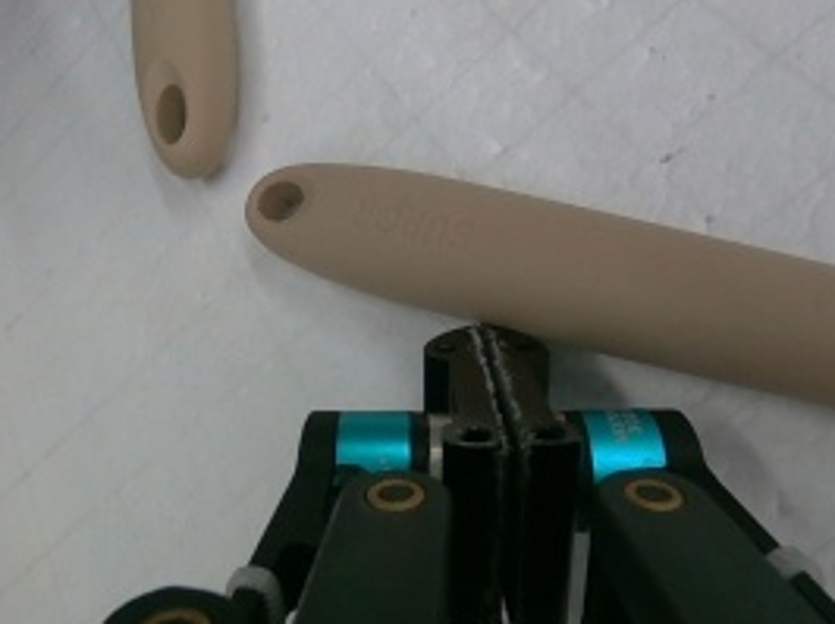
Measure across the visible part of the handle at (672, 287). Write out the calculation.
Real size ≈ 1.9 cm
Edge pixels: (653, 366), (685, 235)
Size in the image = √((685 - 653)² + (366 - 235)²) = 135 px
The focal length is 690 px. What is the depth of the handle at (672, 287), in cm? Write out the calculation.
Depth = focal length × real size / size in the image = 690 × 1.9 / 135 = 9.7 cm
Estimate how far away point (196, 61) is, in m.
0.142
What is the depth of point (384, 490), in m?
0.068
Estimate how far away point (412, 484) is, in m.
0.068
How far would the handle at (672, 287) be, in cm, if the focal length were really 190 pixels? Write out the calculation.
Depth = focal length × real size / size in the image = 190 × 1.9 / 135 = 2.7 cm
